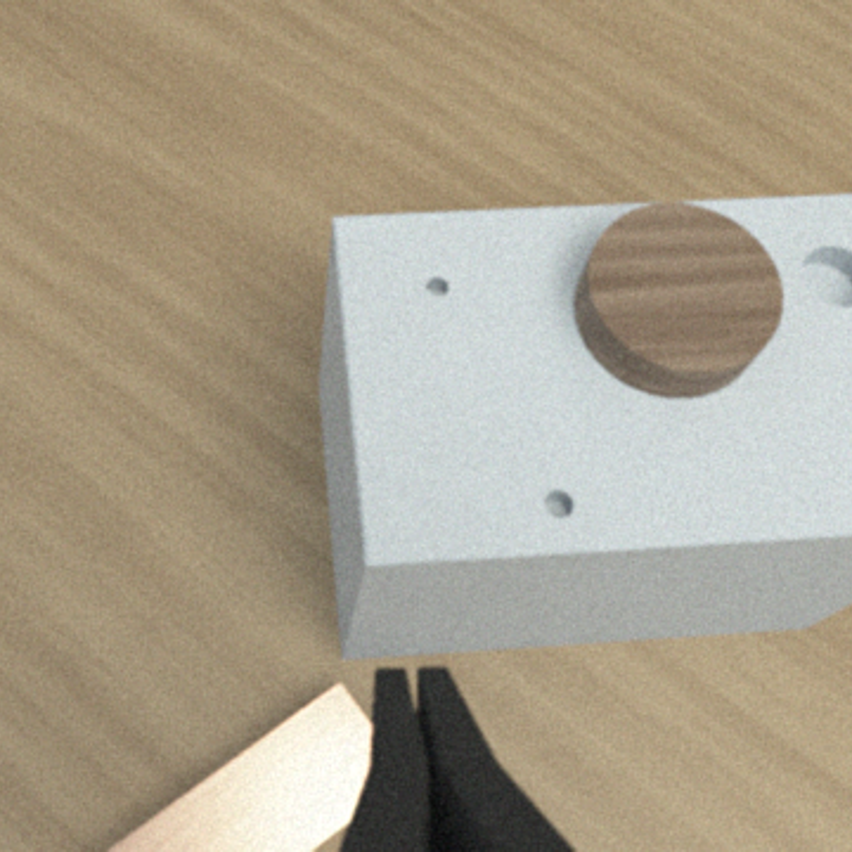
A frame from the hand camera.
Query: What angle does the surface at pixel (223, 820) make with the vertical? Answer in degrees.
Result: 90°
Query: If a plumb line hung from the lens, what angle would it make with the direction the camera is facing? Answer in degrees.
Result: 25°
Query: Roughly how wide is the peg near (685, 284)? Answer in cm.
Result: 3 cm
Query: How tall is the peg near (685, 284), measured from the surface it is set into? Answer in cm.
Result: 1 cm
